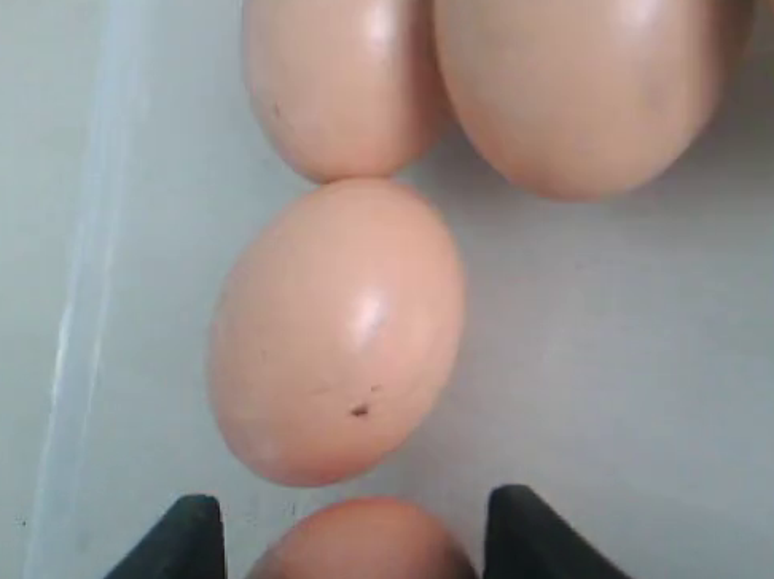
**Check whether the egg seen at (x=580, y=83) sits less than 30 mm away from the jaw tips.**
no

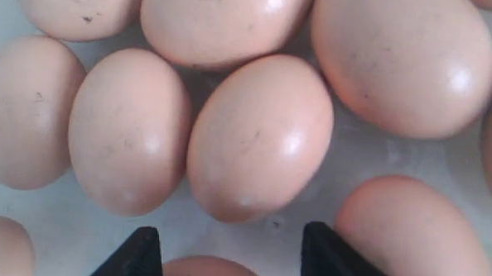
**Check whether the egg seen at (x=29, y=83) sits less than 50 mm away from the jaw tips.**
no

